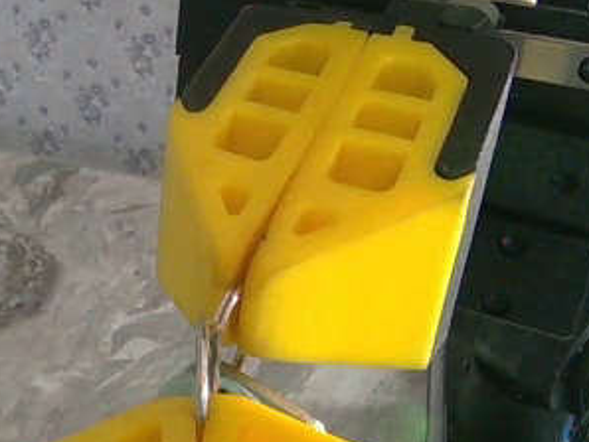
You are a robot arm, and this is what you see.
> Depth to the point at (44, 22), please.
The z-distance from the camera to the point at (44, 22) is 77.1 cm.
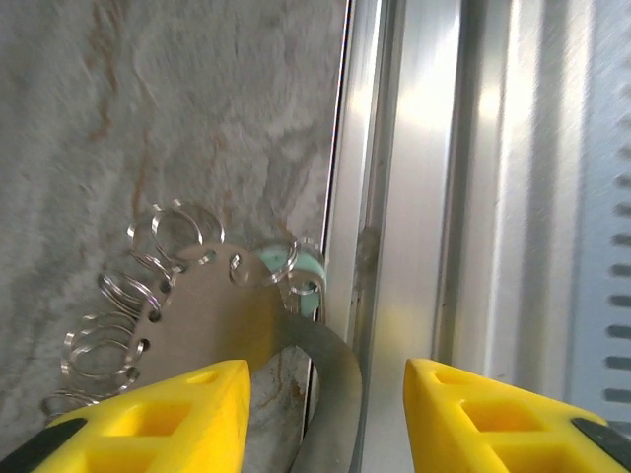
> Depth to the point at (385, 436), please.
The z-distance from the camera to the point at (385, 436) is 13.1 cm.
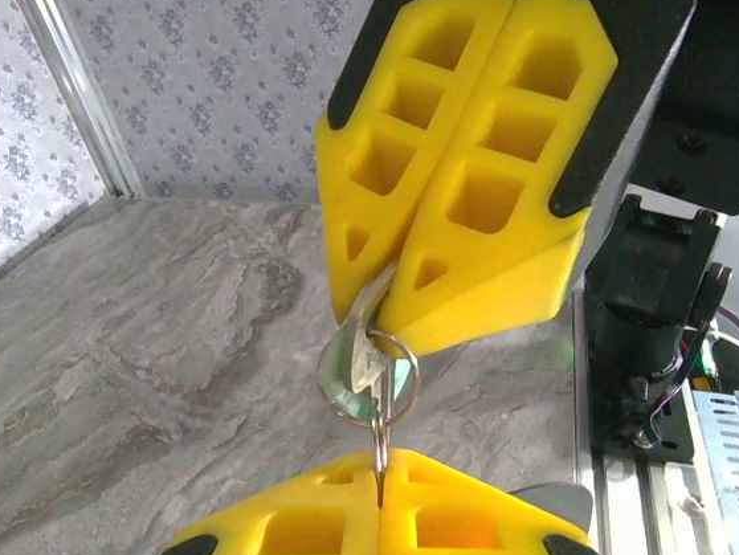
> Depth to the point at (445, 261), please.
The z-distance from the camera to the point at (445, 261) is 8.4 cm.
